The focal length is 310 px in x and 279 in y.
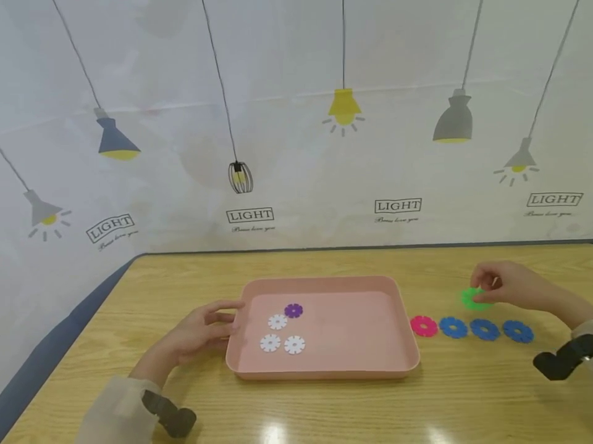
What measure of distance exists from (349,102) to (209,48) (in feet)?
0.742

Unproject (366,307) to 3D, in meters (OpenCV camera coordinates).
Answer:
(0.121, 0.165, 0.529)

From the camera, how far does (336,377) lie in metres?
0.441

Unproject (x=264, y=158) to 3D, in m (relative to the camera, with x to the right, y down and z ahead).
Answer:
(-0.057, -0.125, 0.554)

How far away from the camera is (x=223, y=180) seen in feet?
1.890

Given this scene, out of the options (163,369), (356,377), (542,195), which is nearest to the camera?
(163,369)

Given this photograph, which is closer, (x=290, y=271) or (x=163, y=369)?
(x=163, y=369)

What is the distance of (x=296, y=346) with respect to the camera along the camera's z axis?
48.1 cm

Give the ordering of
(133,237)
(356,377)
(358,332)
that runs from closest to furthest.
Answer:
(356,377), (358,332), (133,237)

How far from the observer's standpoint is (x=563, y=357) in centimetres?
33.7

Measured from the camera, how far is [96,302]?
59.9 centimetres

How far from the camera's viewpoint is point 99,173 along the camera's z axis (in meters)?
0.573

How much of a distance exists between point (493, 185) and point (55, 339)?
0.829m

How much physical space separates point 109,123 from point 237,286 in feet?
1.279

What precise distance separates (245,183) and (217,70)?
206 mm

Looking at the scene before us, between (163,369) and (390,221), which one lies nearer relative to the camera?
(163,369)

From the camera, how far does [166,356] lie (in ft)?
1.311

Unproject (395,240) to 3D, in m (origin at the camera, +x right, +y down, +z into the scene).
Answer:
(0.209, 0.044, 0.648)

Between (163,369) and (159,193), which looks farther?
(159,193)

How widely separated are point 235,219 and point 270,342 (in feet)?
0.884

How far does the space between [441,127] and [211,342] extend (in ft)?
1.758

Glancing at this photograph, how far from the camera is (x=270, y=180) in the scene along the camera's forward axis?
577 mm

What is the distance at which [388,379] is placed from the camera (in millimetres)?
431
